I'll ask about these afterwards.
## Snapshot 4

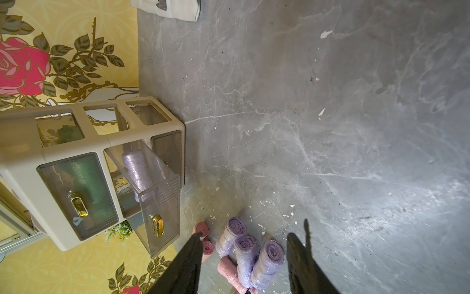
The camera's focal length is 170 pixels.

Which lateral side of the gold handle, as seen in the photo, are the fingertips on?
Right

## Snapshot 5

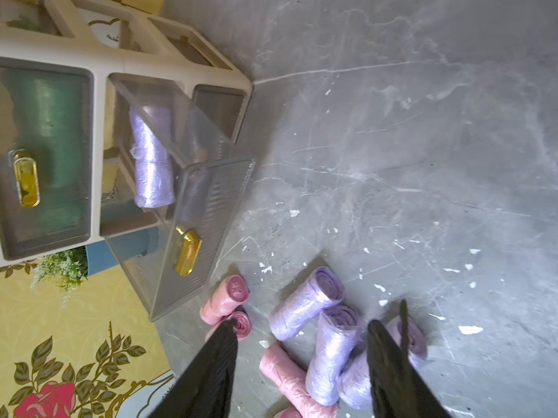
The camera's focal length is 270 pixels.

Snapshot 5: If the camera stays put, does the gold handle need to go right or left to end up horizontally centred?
Right

